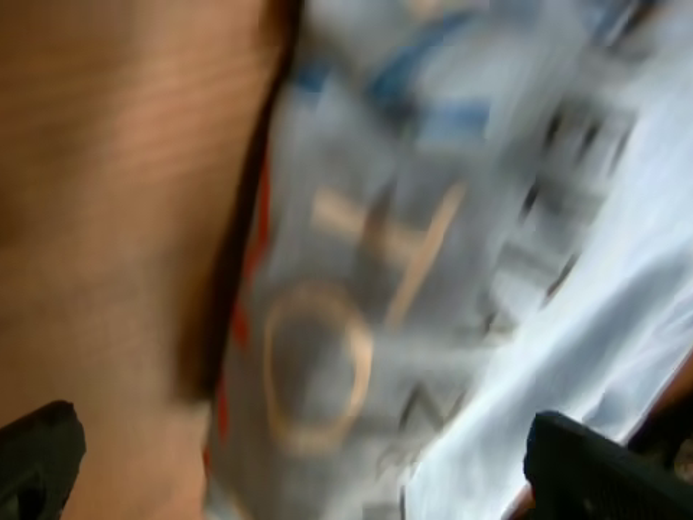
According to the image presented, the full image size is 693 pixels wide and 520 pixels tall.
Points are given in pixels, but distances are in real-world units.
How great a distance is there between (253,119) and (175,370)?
85 millimetres

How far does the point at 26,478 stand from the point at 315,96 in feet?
0.34

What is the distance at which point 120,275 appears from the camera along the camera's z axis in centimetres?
12.8

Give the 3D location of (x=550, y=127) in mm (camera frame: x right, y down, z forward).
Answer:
(50, -32, 119)

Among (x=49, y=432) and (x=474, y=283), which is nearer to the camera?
(x=49, y=432)

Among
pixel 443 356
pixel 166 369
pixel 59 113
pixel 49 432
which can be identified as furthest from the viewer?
pixel 166 369

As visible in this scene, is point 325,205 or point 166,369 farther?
point 166,369

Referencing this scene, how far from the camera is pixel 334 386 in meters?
0.13

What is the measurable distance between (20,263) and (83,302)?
0.063 feet

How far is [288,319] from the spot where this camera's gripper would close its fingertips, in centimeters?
3.8

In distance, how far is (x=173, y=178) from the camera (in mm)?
125

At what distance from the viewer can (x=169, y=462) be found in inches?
6.56

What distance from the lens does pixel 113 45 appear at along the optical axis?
105 mm

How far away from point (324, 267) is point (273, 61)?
57 millimetres

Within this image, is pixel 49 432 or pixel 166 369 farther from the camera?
pixel 166 369

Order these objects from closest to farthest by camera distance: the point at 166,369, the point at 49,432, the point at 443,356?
the point at 49,432 → the point at 443,356 → the point at 166,369

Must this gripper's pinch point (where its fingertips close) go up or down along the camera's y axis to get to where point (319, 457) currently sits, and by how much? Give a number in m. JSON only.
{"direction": "down", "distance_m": 0.022}

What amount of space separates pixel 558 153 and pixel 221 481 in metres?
0.14

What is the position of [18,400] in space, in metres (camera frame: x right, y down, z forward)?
(-0.096, 0.041, 0.129)

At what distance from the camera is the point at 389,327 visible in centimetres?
12.6

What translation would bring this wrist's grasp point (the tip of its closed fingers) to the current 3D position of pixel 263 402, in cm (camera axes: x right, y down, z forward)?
(-1.5, 0.7, 3.9)

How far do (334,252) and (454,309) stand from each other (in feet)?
0.11

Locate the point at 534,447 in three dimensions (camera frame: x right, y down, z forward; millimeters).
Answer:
(38, 37, 97)

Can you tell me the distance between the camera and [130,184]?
0.12 metres

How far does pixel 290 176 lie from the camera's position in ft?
0.41

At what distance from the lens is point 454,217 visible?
121 mm

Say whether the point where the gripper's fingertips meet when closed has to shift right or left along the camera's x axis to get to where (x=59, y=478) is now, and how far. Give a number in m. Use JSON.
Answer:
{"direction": "left", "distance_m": 0.045}
